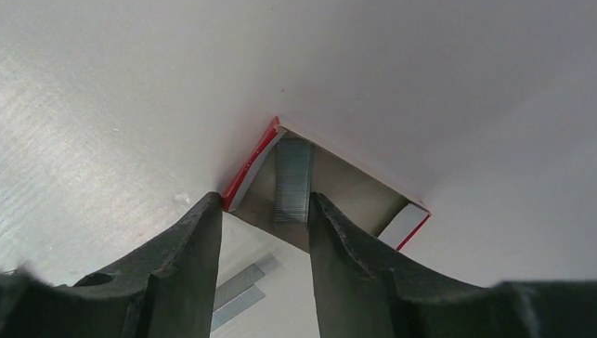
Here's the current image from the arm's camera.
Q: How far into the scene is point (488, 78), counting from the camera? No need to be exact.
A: 6 inches.
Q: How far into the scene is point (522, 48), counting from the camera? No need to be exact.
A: 5 inches.
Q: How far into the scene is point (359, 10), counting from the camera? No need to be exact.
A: 5 inches.
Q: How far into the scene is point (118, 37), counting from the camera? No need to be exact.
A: 5 inches.
